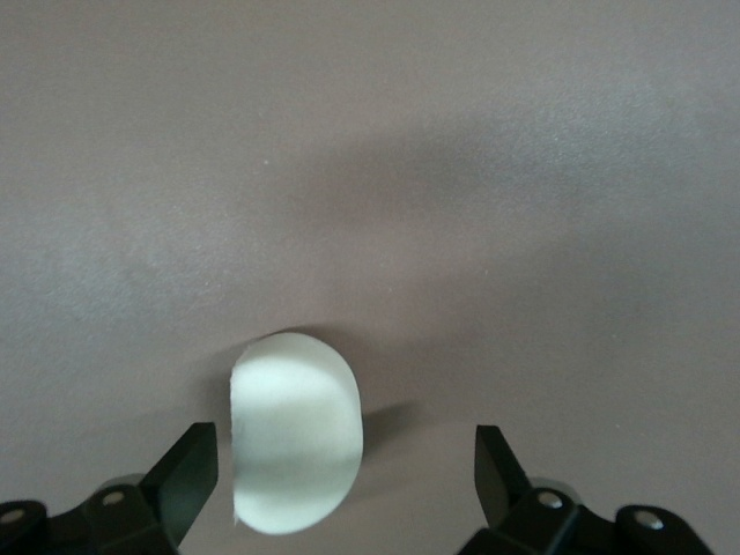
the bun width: 4.4 cm
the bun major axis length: 6.7 cm
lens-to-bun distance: 14.5 cm
